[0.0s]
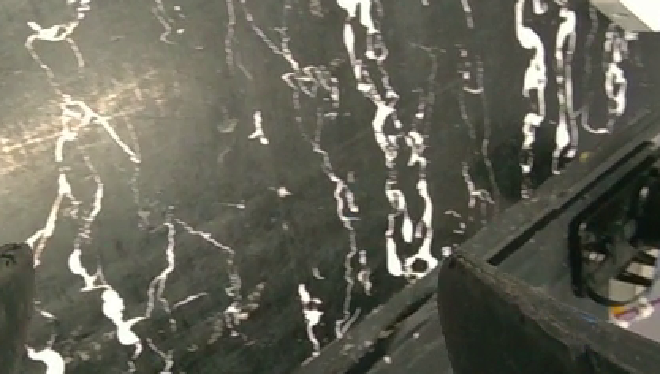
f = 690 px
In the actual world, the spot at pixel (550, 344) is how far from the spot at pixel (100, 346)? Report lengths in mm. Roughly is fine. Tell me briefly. ~221 millimeters
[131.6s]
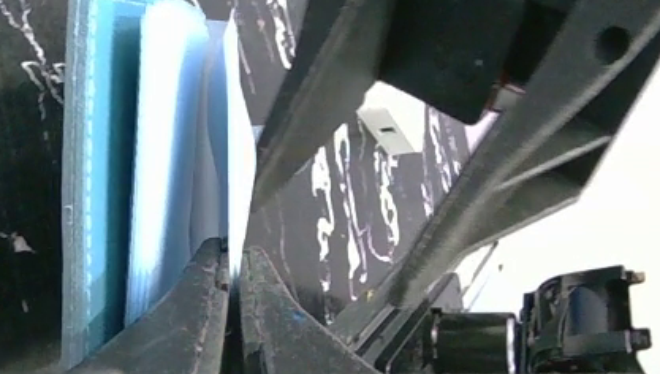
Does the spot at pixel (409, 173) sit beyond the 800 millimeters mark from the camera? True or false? false
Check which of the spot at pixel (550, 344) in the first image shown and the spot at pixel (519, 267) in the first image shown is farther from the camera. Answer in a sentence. The more distant is the spot at pixel (519, 267) in the first image shown.
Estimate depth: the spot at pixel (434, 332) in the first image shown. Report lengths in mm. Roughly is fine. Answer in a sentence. Its depth is about 447 millimeters.
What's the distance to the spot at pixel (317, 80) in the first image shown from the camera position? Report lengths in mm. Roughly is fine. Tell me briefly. 331 millimeters.
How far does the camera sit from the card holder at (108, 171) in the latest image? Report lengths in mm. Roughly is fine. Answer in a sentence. I'd say 111 millimeters.
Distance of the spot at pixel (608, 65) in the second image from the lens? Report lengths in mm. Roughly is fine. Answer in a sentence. The depth is 171 millimeters.
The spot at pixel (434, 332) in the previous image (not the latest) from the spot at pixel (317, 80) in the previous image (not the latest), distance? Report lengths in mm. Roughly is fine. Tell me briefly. Roughly 198 millimeters in a straight line.
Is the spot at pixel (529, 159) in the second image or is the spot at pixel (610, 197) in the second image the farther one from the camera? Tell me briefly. the spot at pixel (610, 197) in the second image
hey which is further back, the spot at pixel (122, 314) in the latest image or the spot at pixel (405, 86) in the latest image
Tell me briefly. The spot at pixel (405, 86) in the latest image.
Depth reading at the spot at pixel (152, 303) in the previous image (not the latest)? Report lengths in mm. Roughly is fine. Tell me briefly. Roughly 291 millimeters.
